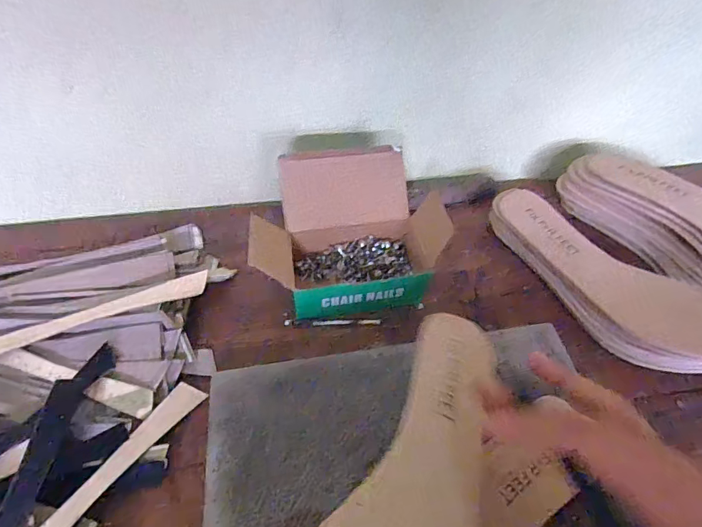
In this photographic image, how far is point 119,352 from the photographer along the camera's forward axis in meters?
0.350

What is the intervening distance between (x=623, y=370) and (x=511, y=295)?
0.366 feet

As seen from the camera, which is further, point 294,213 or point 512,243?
point 512,243

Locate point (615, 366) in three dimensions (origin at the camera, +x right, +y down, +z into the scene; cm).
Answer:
(23.3, 9.0, 38.7)

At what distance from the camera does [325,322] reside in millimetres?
395

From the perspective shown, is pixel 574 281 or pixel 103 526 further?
pixel 574 281

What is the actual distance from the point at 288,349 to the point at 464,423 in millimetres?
173

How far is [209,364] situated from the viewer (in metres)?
0.370

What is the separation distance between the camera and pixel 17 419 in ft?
1.051

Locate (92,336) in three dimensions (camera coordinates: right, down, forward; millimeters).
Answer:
(-211, 59, 358)

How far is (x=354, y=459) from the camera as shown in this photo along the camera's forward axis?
310mm

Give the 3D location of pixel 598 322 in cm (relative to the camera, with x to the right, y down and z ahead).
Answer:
(21.5, 5.1, 38.2)

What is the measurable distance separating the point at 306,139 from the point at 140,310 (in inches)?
8.96

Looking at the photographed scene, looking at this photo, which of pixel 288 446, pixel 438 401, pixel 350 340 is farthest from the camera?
pixel 350 340

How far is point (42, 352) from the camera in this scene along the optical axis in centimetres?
35.5

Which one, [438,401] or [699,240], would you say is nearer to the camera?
[438,401]

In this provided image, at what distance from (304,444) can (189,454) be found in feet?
0.282

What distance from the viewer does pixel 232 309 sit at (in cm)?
41.0

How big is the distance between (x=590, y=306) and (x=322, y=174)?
0.267m

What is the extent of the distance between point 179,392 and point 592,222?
44.2 cm

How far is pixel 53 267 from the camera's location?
40.7cm

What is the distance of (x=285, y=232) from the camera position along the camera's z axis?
1.314 ft

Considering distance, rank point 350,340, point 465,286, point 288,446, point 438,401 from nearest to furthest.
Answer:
1. point 438,401
2. point 288,446
3. point 350,340
4. point 465,286
